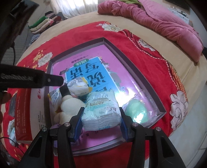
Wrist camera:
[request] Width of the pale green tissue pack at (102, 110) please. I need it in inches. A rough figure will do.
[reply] ~2 inches
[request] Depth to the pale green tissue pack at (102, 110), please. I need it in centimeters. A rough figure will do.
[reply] ~10 centimeters
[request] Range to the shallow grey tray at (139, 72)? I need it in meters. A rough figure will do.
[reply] ~0.16 meters
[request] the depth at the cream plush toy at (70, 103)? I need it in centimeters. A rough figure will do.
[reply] ~14 centimeters
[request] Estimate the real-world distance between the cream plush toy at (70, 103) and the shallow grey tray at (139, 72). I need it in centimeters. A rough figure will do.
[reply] ~15 centimeters
